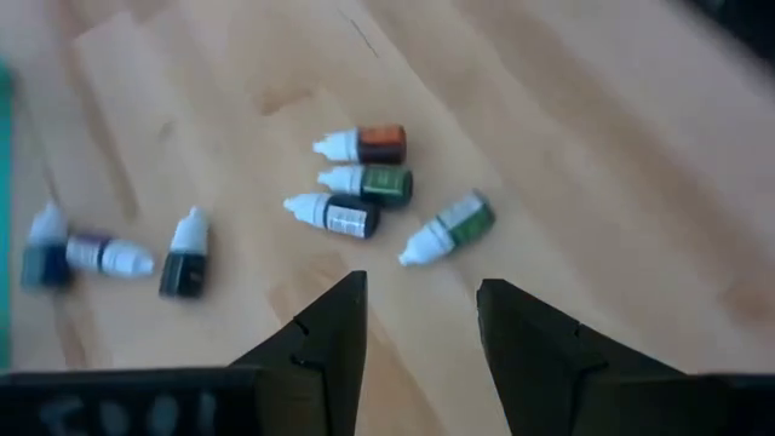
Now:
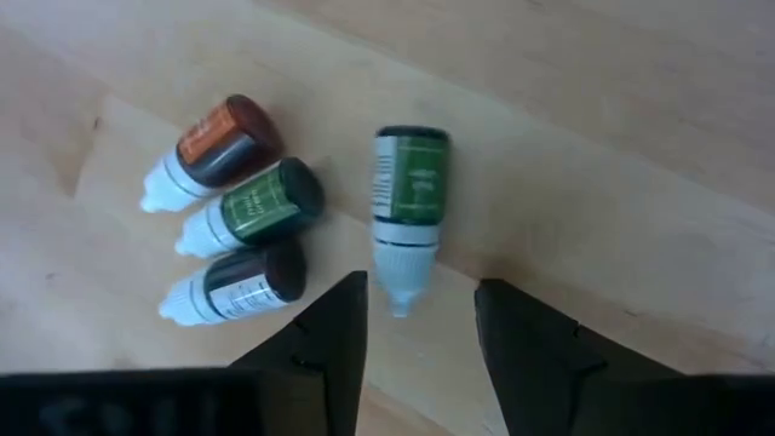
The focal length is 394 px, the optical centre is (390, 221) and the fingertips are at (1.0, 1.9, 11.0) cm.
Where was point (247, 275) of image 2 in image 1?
[357, 208]
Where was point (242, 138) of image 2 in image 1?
[396, 148]
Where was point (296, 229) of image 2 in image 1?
[388, 204]
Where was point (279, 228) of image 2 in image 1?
[385, 198]
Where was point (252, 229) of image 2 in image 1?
[372, 191]
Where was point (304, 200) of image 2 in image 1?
[406, 193]
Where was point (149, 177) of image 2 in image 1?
[332, 135]
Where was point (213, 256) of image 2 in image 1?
[338, 191]
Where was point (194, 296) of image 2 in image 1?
[318, 204]
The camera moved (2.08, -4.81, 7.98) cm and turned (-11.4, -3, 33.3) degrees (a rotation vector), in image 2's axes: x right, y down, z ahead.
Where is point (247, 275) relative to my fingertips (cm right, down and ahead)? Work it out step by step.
Same point in image 1: (357, 208)
Lens distortion: small
Without the rotation = (357, 208) rotated by (11.4, 3, -33.3) degrees = (352, 148)
Parallax in y = 148 - 275 = -127 px
Pixels from centre = 148 - 221 = -73 px
Depth = (focal length * move down - pixels from centre * move ahead) / parallax = (394 * (-4.81) - (-73) * 7.98) / (-127) = (-1895.14 - (-582.54)) / (-127) = -1312.6 / (-127) = 10.3 cm
Right of the camera = (x - centre x) * depth / focal length = (247 - 390) * 10.3 / 394 = -3.7 cm
Down from the camera = (y - centre y) * depth / focal length = (275 - 221) * 10.3 / 394 = 1.4 cm
From the fingertips = (right, down, depth) - fingertips = (-3.7, 1.4, 10.3) - (1.0, 1.9, 11.0) = (-4.7, -0.5, -0.7) cm
Would the fingertips close on that exact spot? maybe
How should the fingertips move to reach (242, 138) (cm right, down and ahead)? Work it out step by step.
Same point in image 1: (396, 148)
Lens distortion: small
Without the rotation = (396, 148) rotated by (11.4, 3, -33.3) degrees = (350, 71)
Parallax in x = 350 - 242 = 108 px
Pixels from centre = 350 - 390 = -40 px
Depth = (focal length * move right - pixels from centre * move ahead) / parallax = (394 * 2.08 - (-40) * 7.98) / 108 = (819.52 - (-319.2)) / 108 = 1138.72 / 108 = 10.5 cm
Right of the camera = (x - centre x) * depth / focal length = (242 - 390) * 10.5 / 394 = -3.9 cm
Down from the camera = (y - centre y) * depth / focal length = (138 - 221) * 10.5 / 394 = -2.2 cm
From the fingertips = (right, down, depth) - fingertips = (-3.9, -2.2, 10.5) - (1.0, 1.9, 11.0) = (-4.9, -4.1, -0.5) cm
Would the fingertips close on that exact spot? no
